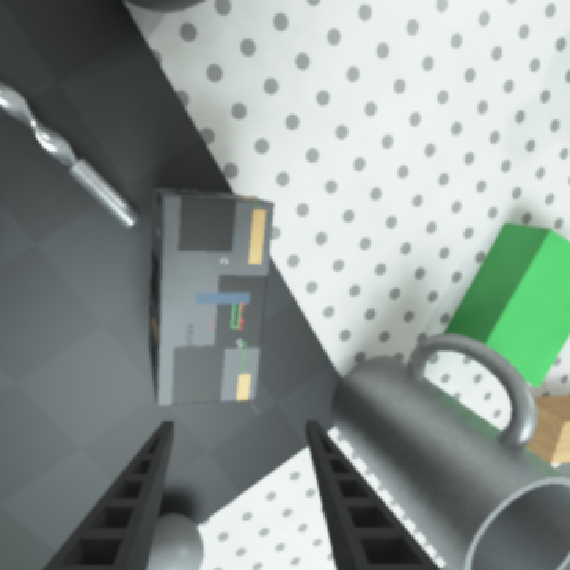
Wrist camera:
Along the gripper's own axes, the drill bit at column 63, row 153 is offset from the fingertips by 80 mm left, 79 mm up and 90 mm forward.
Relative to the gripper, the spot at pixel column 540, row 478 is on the right.
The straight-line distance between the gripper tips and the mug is 126 mm.
